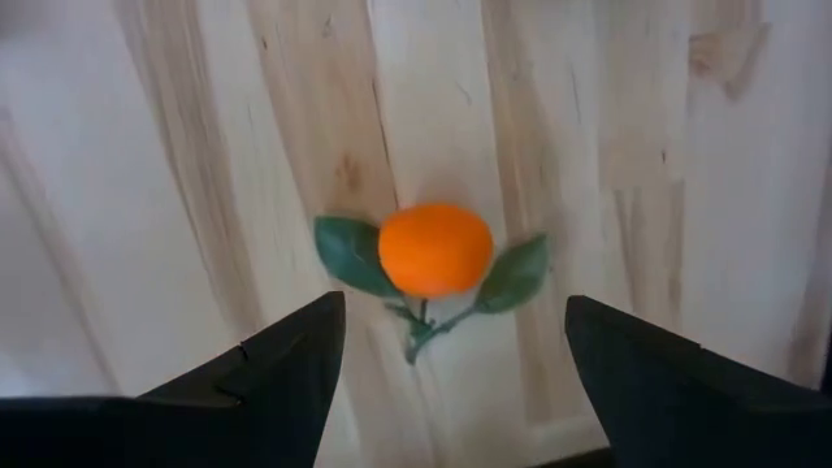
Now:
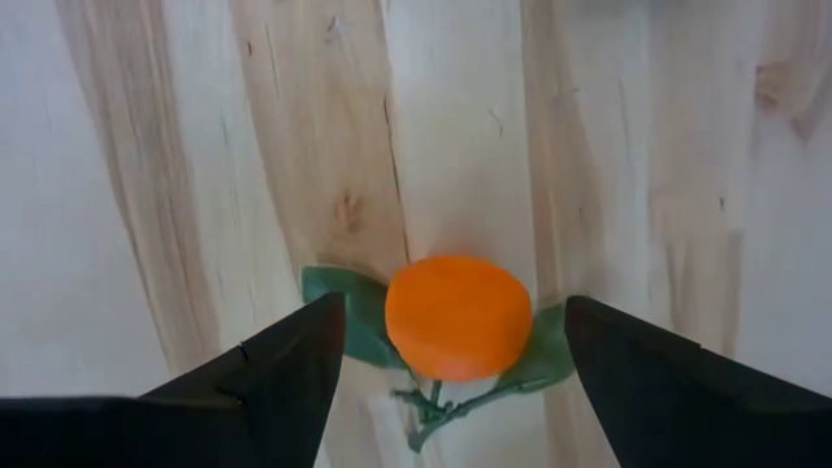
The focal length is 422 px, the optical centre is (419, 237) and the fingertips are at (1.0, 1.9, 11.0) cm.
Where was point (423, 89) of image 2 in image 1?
[404, 71]
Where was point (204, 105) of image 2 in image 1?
[233, 92]
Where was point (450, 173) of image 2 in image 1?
[429, 138]
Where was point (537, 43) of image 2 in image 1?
[497, 29]
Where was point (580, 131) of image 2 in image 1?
[536, 100]
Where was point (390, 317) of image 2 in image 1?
[383, 253]
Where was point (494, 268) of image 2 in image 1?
[466, 212]
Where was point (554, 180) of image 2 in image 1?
[516, 142]
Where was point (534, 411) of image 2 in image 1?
[508, 328]
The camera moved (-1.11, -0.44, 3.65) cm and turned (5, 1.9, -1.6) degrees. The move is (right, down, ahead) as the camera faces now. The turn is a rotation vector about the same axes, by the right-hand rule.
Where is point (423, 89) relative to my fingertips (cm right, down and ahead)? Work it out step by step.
Match in image 1: (404, 71)
Lens distortion: small
With the camera's turn undone = (404, 71) rotated by (-5, -1.9, 1.6) degrees = (395, 111)
Parallax in x = 395 - 423 = -28 px
Pixels from centre = 395 - 419 = -24 px
Depth = (focal length * move right - pixels from centre * move ahead) / parallax = (422 * (-1.11) - (-24) * 3.65) / (-28) = (-468.42 - (-87.6)) / (-28) = -380.82 / (-28) = 13.6 cm
Right of the camera = (x - centre x) * depth / focal length = (423 - 419) * 13.6 / 422 = 0.1 cm
Down from the camera = (y - centre y) * depth / focal length = (89 - 237) * 13.6 / 422 = -4.8 cm
From the fingertips = (right, down, depth) - fingertips = (0.1, -4.8, 13.6) - (1.0, 1.9, 11.0) = (-0.9, -6.7, 2.6) cm
Between the fingers? no
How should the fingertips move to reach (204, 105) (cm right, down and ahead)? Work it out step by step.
Match in image 1: (233, 92)
Lens distortion: small
With the camera's turn undone = (233, 92) rotated by (-5, -1.9, 1.6) degrees = (225, 125)
Parallax in x = 225 - 204 = 21 px
Pixels from centre = 225 - 419 = -194 px
Depth = (focal length * move right - pixels from centre * move ahead) / parallax = (422 * (-1.11) - (-194) * 3.65) / 21 = (-468.42 - (-708.1)) / 21 = 239.68 / 21 = 11.4 cm
Right of the camera = (x - centre x) * depth / focal length = (204 - 419) * 11.4 / 422 = -5.8 cm
Down from the camera = (y - centre y) * depth / focal length = (105 - 237) * 11.4 / 422 = -3.6 cm
From the fingertips = (right, down, depth) - fingertips = (-5.8, -3.6, 11.4) - (1.0, 1.9, 11.0) = (-6.8, -5.5, 0.4) cm
Between the fingers? no
